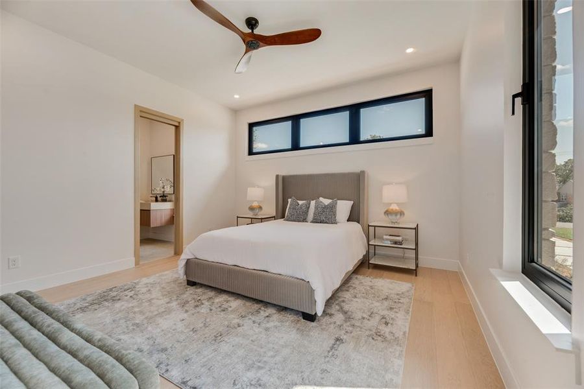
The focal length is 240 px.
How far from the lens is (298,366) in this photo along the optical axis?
1431 mm

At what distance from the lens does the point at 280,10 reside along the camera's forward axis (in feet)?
7.60

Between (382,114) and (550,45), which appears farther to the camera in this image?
(382,114)

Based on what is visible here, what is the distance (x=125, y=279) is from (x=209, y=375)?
2203 millimetres

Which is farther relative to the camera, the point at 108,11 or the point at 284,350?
the point at 108,11

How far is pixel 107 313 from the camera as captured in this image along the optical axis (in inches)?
81.0

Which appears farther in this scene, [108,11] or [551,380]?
[108,11]

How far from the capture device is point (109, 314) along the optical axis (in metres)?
2.03

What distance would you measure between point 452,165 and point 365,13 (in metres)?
2.21

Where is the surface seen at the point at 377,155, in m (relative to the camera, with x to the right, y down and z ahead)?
(1.35, -0.61, 3.71)

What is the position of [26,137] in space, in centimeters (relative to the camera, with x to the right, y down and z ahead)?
(-281, -61, 249)

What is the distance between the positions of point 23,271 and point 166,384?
244cm

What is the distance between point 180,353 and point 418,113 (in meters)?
4.01

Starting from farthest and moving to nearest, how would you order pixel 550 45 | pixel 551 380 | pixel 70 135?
pixel 70 135
pixel 550 45
pixel 551 380

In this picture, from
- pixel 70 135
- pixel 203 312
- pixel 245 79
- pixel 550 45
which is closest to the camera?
pixel 550 45

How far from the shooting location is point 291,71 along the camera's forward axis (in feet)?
11.4

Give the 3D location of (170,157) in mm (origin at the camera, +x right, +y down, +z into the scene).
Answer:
(-2647, -812, 5125)

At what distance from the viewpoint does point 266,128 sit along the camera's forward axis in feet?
16.4

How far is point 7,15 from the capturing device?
240cm

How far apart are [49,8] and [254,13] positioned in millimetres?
2029

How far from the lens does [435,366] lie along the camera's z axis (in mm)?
1437

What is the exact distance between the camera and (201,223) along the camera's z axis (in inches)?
176

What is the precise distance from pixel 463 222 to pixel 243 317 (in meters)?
2.71
